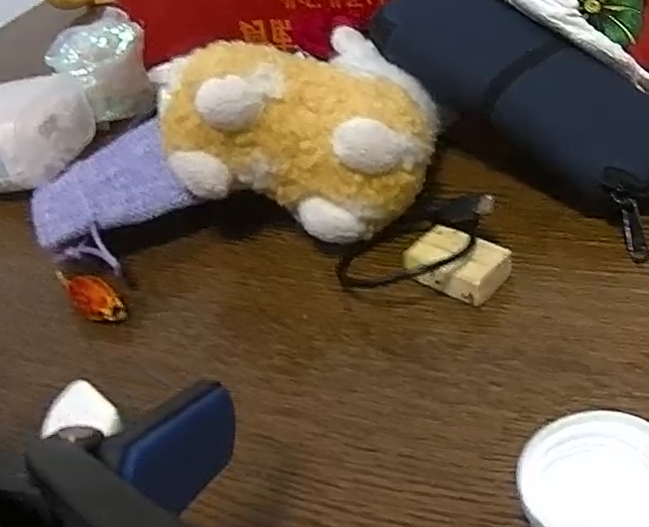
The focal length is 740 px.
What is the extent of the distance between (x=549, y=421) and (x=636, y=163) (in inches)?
4.35

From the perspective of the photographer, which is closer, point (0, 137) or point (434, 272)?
point (434, 272)

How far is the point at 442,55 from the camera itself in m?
0.28

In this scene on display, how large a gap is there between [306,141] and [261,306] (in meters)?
0.06

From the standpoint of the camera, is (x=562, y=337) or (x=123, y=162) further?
(x=123, y=162)

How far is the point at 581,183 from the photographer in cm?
25.9

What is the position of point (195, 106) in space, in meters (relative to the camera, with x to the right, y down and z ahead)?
(-0.046, -0.053, 0.251)

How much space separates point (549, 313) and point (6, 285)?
22.4 cm

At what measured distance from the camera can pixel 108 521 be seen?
0.07m

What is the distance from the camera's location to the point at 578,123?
26.3 cm

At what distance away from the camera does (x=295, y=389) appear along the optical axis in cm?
23.0

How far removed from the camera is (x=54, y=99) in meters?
0.35

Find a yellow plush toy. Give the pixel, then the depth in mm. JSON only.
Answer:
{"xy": [294, 139], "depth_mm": 254}

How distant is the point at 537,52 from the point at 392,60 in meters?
0.06

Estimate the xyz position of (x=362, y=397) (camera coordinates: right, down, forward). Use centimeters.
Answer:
(1.1, 4.1, 22.3)

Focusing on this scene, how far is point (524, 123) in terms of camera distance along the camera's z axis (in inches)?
10.54

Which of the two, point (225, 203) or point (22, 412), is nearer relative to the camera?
point (22, 412)

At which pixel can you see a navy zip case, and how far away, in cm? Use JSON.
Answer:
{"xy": [537, 99], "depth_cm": 26.8}

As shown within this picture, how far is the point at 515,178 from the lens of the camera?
301mm

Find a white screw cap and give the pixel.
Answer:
[601,491]
